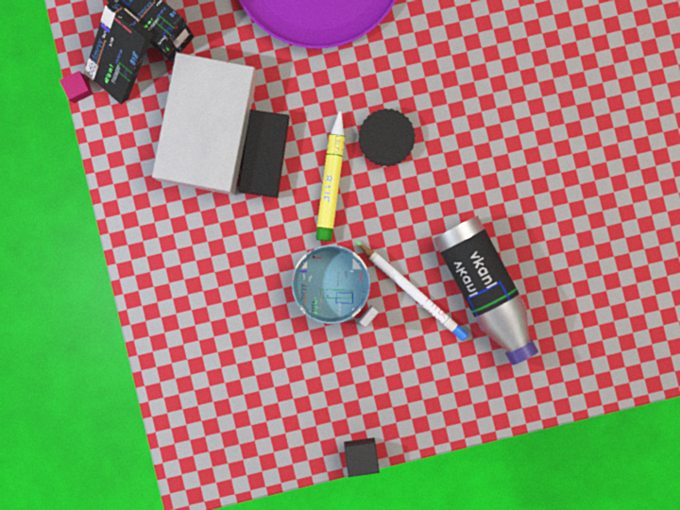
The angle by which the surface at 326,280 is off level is 0 degrees.
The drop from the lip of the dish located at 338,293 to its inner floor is 2.9 centimeters.
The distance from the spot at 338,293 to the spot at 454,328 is 12.2 centimeters.
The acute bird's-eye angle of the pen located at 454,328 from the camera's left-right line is 42 degrees.
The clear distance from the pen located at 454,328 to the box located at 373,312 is 3.3 centimeters.
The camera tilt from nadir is 2 degrees.
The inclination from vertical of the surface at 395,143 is 90 degrees.
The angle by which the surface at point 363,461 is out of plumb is 90 degrees.
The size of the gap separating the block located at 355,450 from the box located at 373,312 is 11.3 centimeters.
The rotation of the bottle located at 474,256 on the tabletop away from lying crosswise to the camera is 62 degrees.
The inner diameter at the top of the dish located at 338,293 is 7.4 centimeters.
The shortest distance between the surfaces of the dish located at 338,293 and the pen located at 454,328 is 1.0 centimeters.
